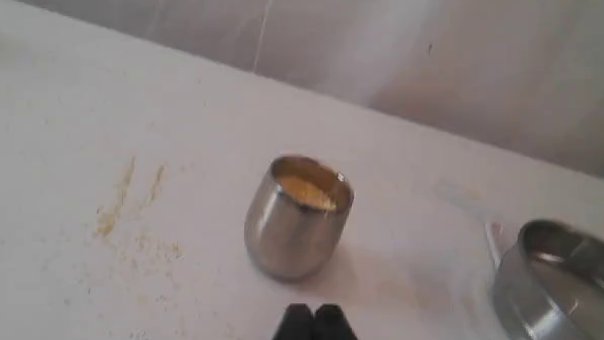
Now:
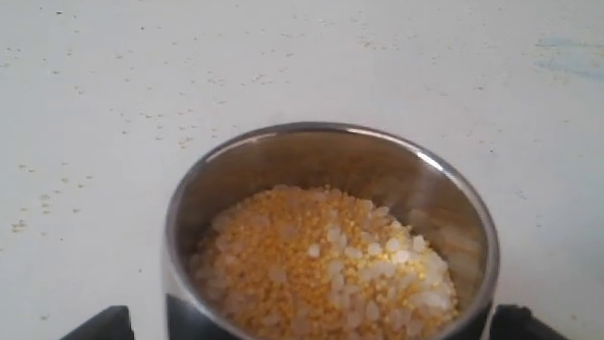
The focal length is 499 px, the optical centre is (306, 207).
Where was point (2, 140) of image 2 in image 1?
[174, 135]
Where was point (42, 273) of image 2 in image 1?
[192, 188]
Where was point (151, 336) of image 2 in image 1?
[231, 220]
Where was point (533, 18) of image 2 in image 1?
[447, 166]
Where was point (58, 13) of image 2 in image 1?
[198, 82]
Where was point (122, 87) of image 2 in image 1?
[228, 129]
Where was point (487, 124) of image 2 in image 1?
[395, 202]
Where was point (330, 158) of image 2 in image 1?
[318, 172]
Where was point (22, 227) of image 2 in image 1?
[185, 170]
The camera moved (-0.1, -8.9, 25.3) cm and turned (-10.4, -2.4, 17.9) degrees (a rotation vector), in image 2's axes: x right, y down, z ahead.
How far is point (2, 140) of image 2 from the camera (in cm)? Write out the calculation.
Match in image 1: (174, 135)
Lens distortion: small
Corrected for the turn = (174, 135) rotated by (10.4, 2.4, -17.9) degrees = (161, 85)
Shift in x = 161 - 2 = 159 px
Pixels from centre = 161 - 306 = -145 px
Depth = (focal length · move right - pixels from centre · move ahead) / shift = (499 · (-0.1) - (-145) · 25.3) / 159 = (-49.9 - (-3668.5)) / 159 = 3618.6 / 159 = 22.8 cm
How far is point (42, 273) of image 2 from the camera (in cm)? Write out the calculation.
Match in image 1: (192, 188)
Lens distortion: small
Corrected for the turn = (192, 188) rotated by (10.4, 2.4, -17.9) degrees = (197, 131)
Shift in x = 197 - 42 = 155 px
Pixels from centre = 197 - 306 = -109 px
Depth = (focal length · move right - pixels from centre · move ahead) / shift = (499 · (-0.1) - (-109) · 25.3) / 155 = (-49.9 - (-2757.7)) / 155 = 2707.8 / 155 = 17.5 cm
